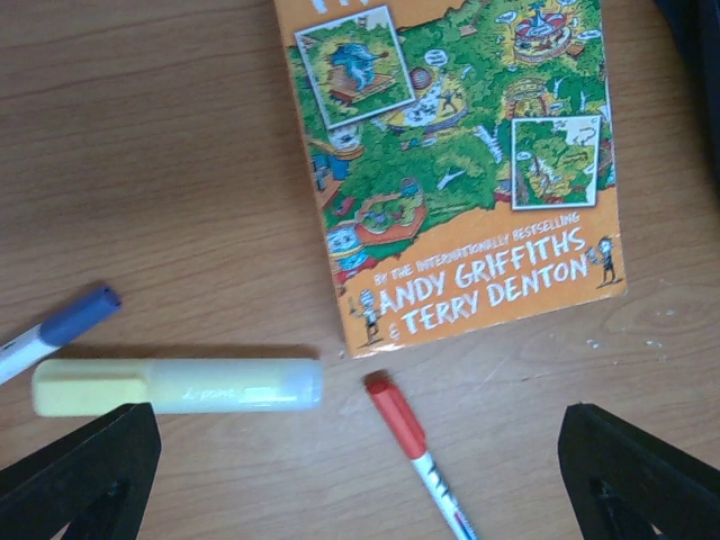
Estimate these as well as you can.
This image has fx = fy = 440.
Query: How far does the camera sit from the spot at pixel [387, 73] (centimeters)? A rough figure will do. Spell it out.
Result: eighteen centimetres
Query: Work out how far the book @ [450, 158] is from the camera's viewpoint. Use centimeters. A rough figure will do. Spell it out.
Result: eighteen centimetres
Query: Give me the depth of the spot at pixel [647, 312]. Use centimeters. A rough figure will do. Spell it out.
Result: twenty-four centimetres
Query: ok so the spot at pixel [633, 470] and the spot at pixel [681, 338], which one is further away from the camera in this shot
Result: the spot at pixel [681, 338]
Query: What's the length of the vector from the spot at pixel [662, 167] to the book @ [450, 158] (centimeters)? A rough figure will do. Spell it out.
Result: thirteen centimetres
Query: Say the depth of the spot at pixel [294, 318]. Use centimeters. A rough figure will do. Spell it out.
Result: twenty centimetres
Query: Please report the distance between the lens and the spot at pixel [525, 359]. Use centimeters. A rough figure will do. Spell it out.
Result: twenty-three centimetres
